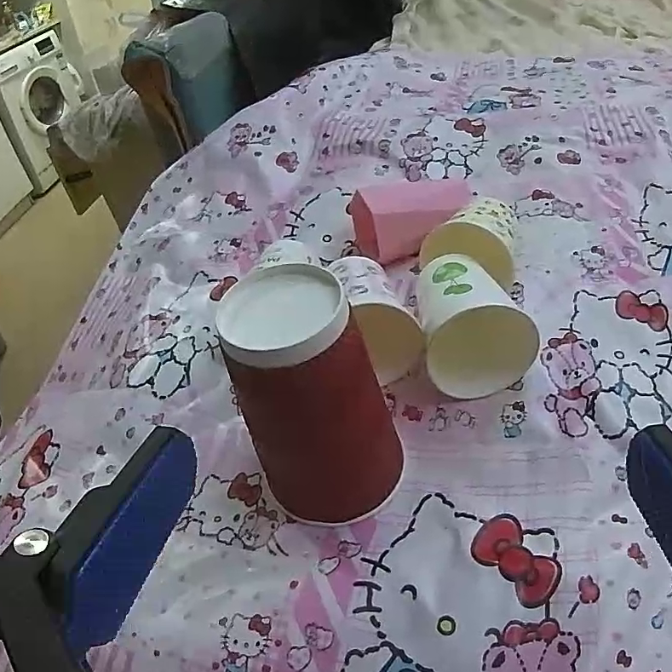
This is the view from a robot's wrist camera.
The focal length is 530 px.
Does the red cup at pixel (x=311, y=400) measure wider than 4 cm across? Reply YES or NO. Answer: YES
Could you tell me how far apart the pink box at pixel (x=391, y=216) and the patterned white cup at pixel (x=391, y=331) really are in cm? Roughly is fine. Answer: 13 cm
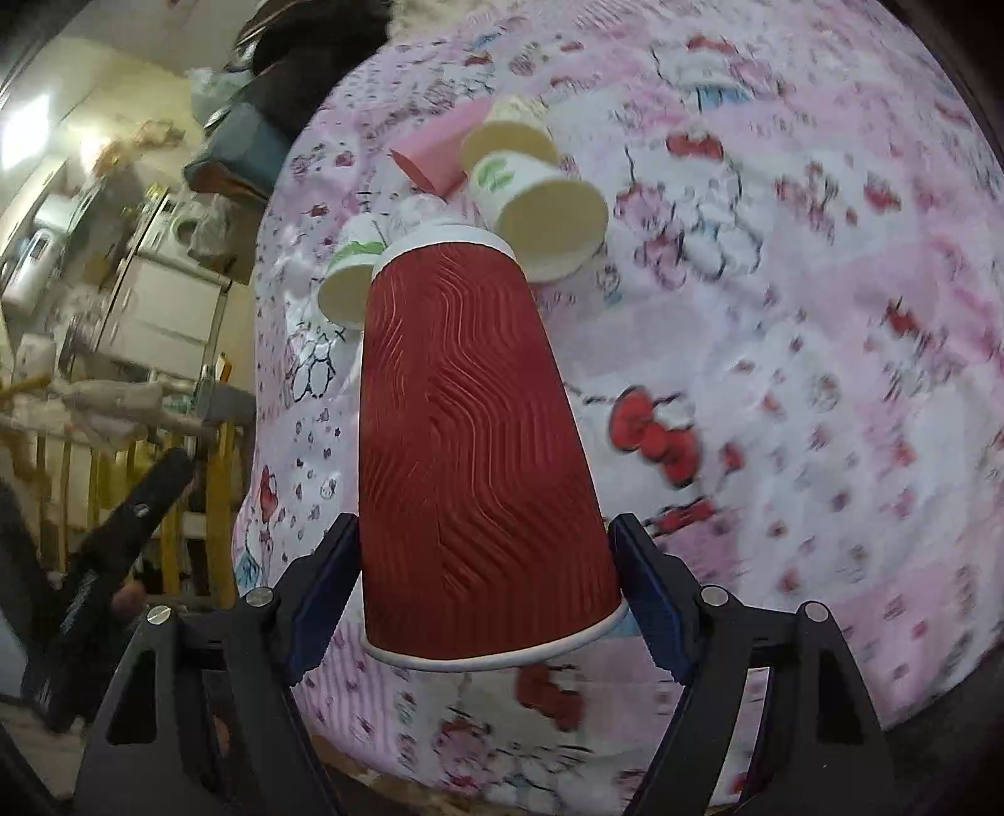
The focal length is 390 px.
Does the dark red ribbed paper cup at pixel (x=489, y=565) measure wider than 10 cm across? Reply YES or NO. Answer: NO
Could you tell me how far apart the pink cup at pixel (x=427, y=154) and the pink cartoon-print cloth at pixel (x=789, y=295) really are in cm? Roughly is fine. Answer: 28 cm
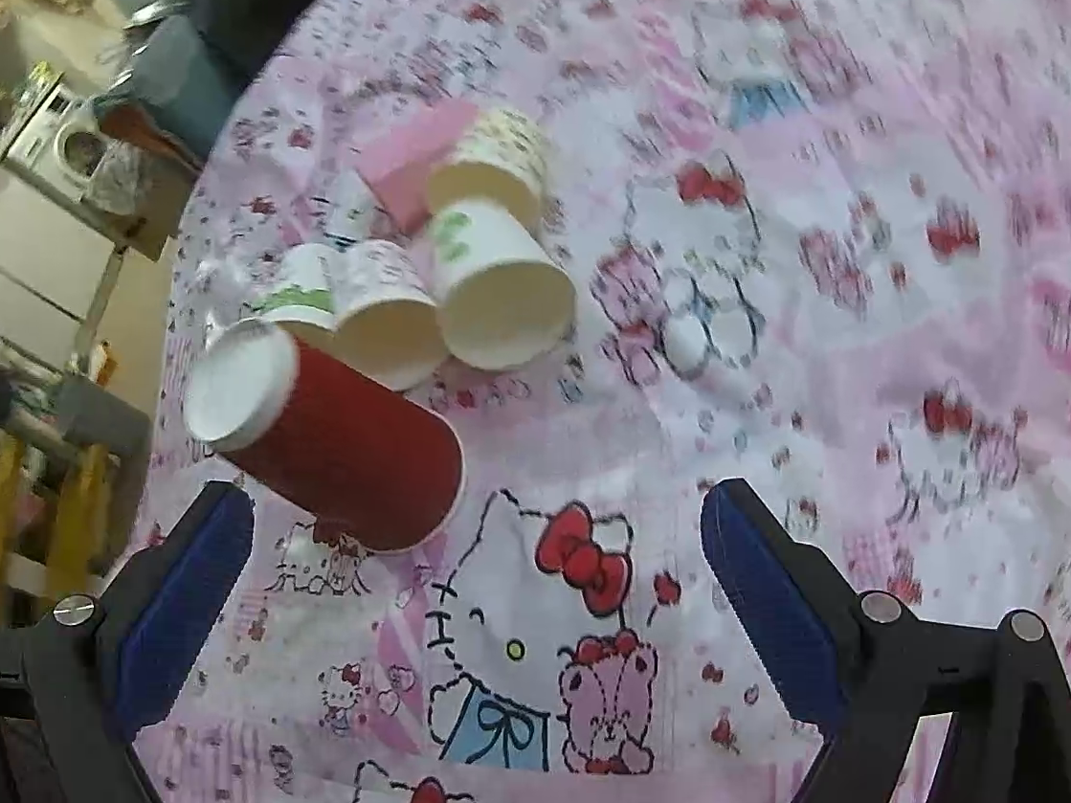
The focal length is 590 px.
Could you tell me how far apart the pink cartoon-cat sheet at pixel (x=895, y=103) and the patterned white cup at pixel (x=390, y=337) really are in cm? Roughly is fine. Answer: 32 cm
